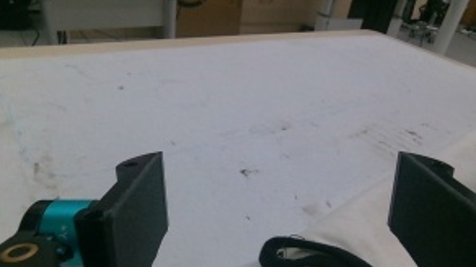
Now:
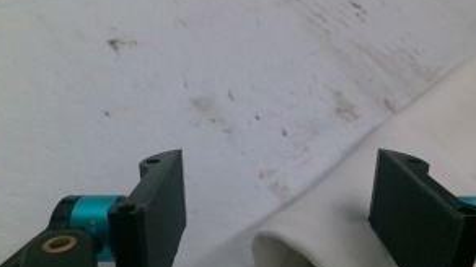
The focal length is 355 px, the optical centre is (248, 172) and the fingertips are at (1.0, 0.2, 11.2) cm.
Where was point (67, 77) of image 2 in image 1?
[219, 195]
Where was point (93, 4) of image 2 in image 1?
[226, 147]
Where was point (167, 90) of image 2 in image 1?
[284, 201]
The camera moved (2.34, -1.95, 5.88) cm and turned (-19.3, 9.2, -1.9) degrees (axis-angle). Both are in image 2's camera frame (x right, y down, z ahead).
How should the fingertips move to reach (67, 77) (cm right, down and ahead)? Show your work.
Same point in image 1: (219, 195)
Lens distortion: small
With the camera's turn undone = (219, 195) rotated by (19.3, -9.2, 1.9) degrees = (159, 70)
Disparity in x = 159 - 67 = 92 px
Pixels from centre = 159 - 248 = -89 px
Depth = (focal length * move right - pixels from centre * move ahead) / disparity = (355 * 2.34 - (-89) * 5.88) / 92 = (830.7 - (-523.32)) / 92 = 1354.02 / 92 = 14.7 cm
Right of the camera = (x - centre x) * depth / focal length = (67 - 248) * 14.7 / 355 = -7.5 cm
Down from the camera = (y - centre y) * depth / focal length = (77 - 172) * 14.7 / 355 = -3.9 cm
From the fingertips = (right, down, depth) - fingertips = (-7.5, -3.9, 14.7) - (1.0, 0.2, 11.2) = (-8.5, -4.1, 3.5) cm
Would closing now pinch that exact spot? no
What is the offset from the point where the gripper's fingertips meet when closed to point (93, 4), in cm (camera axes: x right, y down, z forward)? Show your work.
Same point in image 1: (226, 147)
Lens distortion: small
With the camera's turn undone = (226, 147) rotated by (19.3, -9.2, 1.9) degrees = (166, 15)
Disparity in x = 166 - 93 = 73 px
Pixels from centre = 166 - 248 = -82 px
Depth = (focal length * move right - pixels from centre * move ahead) / disparity = (355 * 2.34 - (-82) * 5.88) / 73 = (830.7 - (-482.16)) / 73 = 1312.86 / 73 = 18.0 cm
Right of the camera ~ -7.9 cm
Down from the camera ~ -8.6 cm
From the fingertips = (right, down, depth) - fingertips = (-7.9, -8.6, 18.0) - (1.0, 0.2, 11.2) = (-8.9, -8.8, 6.8) cm
Would closing now pinch that exact spot? no
